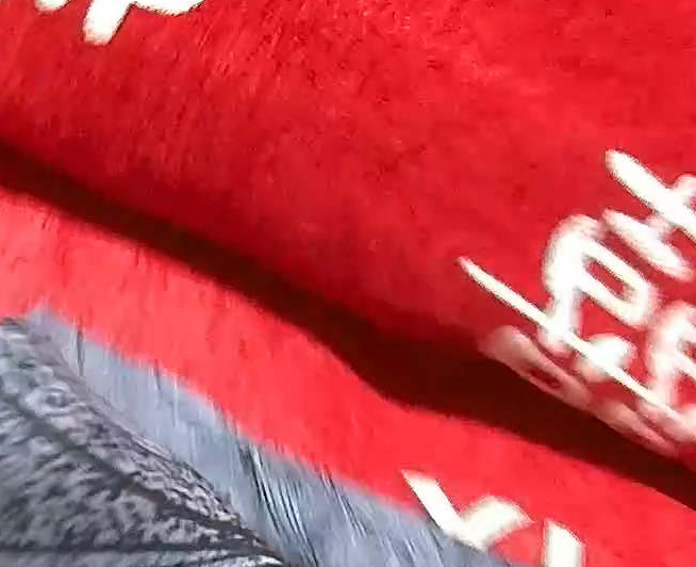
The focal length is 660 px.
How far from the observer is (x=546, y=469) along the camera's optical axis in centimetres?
33.0

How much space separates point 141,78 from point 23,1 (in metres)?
0.06

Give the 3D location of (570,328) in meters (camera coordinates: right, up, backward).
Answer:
(0.105, -0.017, -0.299)

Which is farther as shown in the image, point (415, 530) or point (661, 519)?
point (661, 519)

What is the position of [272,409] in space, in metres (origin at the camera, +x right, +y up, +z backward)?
(-0.031, -0.053, -0.272)

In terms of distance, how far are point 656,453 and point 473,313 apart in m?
0.18

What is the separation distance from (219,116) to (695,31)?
205 mm

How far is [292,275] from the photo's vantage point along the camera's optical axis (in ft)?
1.01

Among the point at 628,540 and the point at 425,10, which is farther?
the point at 628,540

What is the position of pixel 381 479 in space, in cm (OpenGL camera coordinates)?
(1.5, -8.5, -28.0)

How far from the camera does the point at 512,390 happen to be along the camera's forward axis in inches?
13.90

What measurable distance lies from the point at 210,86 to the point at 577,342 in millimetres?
198

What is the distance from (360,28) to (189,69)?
6.7cm

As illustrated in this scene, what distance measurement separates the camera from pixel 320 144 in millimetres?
263

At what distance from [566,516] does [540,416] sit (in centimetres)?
5.9

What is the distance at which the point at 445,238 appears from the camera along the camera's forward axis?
0.28m

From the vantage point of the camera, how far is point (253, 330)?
0.29 m

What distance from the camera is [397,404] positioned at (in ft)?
1.02

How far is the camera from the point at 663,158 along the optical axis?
26.6cm

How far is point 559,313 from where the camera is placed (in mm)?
295

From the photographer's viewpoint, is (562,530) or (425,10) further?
(562,530)
